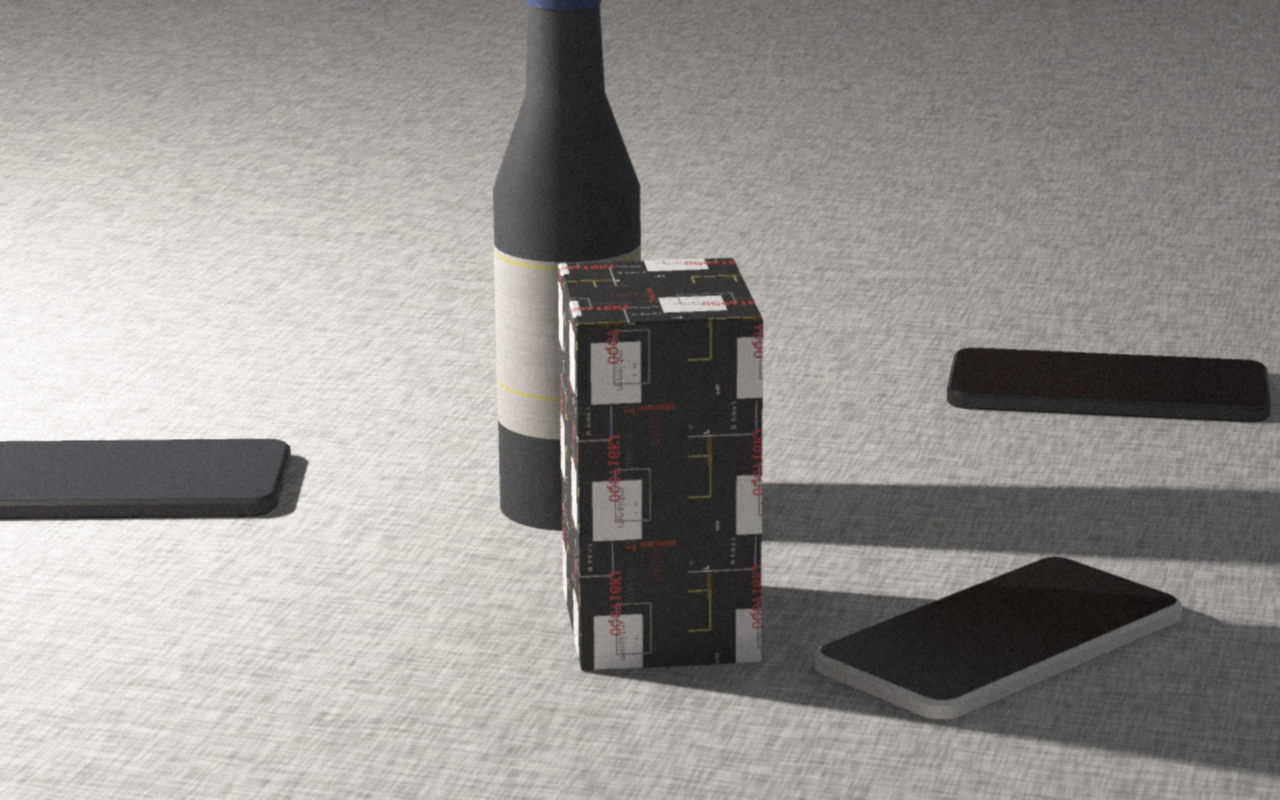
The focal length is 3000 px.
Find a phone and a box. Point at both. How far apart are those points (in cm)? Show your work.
Phone: pixel (1109, 384), depth ~ 138.2 cm
Box: pixel (661, 462), depth ~ 107.7 cm
Offset across the image ~ 21.1 cm
Depth offset = 138.2 - 107.7 = 30.5 cm
Distance = sqrt(offset across the image**2 + depth offset**2) = sqrt(21.1**2 + 30.5**2) = 37.1 cm
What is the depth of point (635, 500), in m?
1.08
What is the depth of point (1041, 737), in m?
1.04
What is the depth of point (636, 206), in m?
1.21
